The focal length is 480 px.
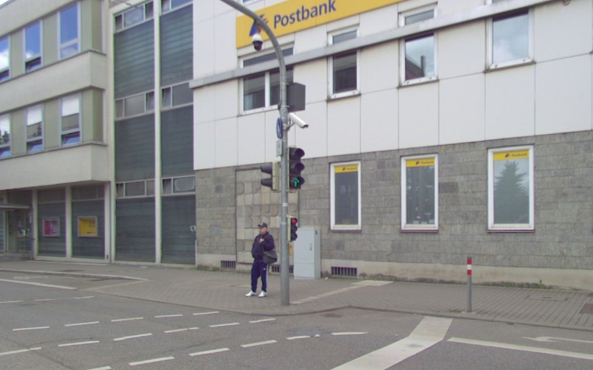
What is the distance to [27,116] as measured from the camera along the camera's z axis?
25996 millimetres

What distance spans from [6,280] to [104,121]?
26.4 ft

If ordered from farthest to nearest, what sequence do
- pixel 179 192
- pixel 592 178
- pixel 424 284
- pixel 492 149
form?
pixel 179 192 > pixel 424 284 > pixel 492 149 > pixel 592 178

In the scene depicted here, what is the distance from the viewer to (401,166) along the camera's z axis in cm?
1266

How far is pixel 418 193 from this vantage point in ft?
40.7

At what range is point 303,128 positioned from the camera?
9362mm

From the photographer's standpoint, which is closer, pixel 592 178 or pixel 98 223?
pixel 592 178

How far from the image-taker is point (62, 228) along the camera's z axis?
25.0 meters

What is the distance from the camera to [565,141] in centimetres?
1016

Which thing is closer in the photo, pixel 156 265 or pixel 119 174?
pixel 156 265

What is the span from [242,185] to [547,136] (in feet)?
30.8

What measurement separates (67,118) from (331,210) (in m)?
16.7

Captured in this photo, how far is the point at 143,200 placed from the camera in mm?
20906

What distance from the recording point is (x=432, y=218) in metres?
12.0

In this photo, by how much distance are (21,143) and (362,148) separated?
804 inches

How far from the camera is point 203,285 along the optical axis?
13705mm

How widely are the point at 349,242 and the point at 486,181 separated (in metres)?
4.12

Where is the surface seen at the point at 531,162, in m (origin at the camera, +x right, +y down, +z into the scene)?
(5.36, -0.52, 10.60)

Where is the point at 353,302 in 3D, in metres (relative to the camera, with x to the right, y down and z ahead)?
(1.18, 2.37, 9.70)

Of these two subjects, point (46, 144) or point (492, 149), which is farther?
point (46, 144)

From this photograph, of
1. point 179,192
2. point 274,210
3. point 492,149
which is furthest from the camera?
point 179,192

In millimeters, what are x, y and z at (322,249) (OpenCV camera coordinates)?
(790, 1840, 13955)

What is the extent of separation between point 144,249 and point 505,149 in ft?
51.3
